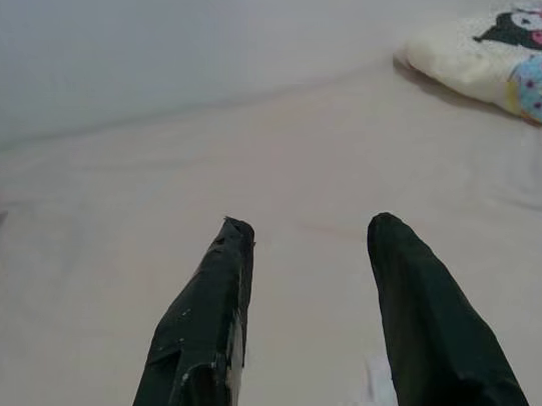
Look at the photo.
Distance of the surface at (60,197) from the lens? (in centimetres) around 75.3 centimetres
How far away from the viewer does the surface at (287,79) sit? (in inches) around 37.2 inches
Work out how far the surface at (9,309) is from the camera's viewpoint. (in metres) around 0.558 metres
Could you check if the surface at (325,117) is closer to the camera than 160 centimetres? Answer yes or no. yes
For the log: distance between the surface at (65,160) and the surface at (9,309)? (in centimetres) around 36.4 centimetres
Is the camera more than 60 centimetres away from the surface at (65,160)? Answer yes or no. yes
